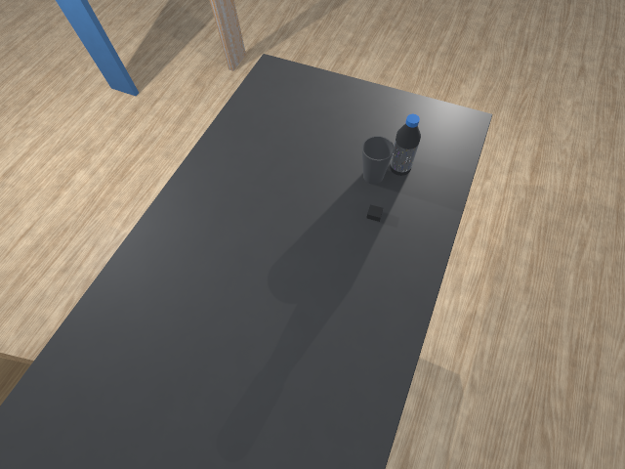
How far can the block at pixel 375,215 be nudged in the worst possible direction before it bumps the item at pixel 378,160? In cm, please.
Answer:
About 7.6 centimetres
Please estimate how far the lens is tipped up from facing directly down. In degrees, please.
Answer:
About 28°
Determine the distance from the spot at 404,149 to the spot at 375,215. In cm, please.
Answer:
About 17.7 centimetres
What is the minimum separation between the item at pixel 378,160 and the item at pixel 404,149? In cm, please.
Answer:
About 1.3 centimetres
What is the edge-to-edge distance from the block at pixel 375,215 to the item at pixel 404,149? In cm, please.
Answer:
About 12.7 centimetres
